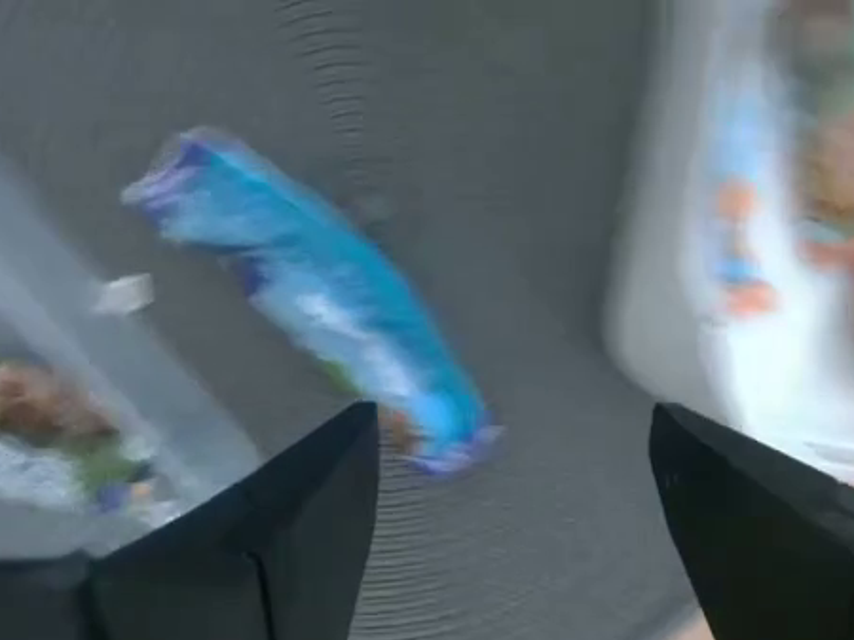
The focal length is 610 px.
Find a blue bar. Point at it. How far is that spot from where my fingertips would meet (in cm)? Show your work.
Where the fingertips would meet: pixel (512, 443), depth ≈ 10.9 cm
Blue bar: pixel (321, 295), depth ≈ 18.6 cm
Forward = object depth − fingertip depth = 18.6 − 10.9 = 7.7 cm
Right of the fingertips ≈ -5.0 cm
Down from the fingertips ≈ -3.2 cm
Total distance = √(forward² + right² + down²) = √(7.7² + (-5.0)² + (-3.2)²) = 9.7 cm
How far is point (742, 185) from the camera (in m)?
0.196
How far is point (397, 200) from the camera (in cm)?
21.0
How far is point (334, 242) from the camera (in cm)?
18.6
